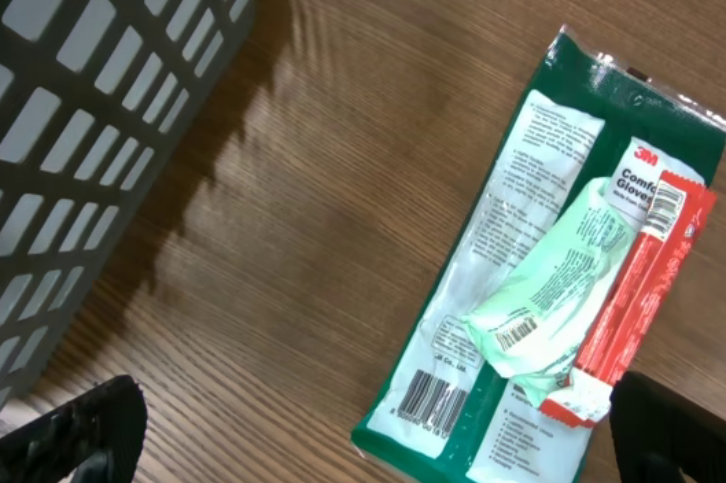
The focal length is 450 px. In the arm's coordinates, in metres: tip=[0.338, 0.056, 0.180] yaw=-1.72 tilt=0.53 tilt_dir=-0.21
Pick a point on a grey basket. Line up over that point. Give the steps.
Grey basket: pixel (33, 173)
Where the gripper would land: (367, 317)
Error right in the image ~ -0.133 m
Error up in the image ~ 0.065 m
Image right, in the arm's axes = (cos(yaw), sin(yaw)) = (cos(-1.72), sin(-1.72)) = (-0.149, -0.989)
Image up, in the arm's axes = (-sin(yaw), cos(yaw)) = (0.989, -0.149)
Move = error right * image right + error up * image up = -0.133 * (-0.149, -0.989) + 0.065 * (0.989, -0.149) = (0.084, 0.122) m
Goal = tip + move = (0.338, 0.056) + (0.084, 0.122) = (0.422, 0.178) m
Length of the move = sqrt(0.084**2 + 0.122**2) = 0.148 m
Lined up already (within 0.02 m)? 0.148 >= 0.02, so no
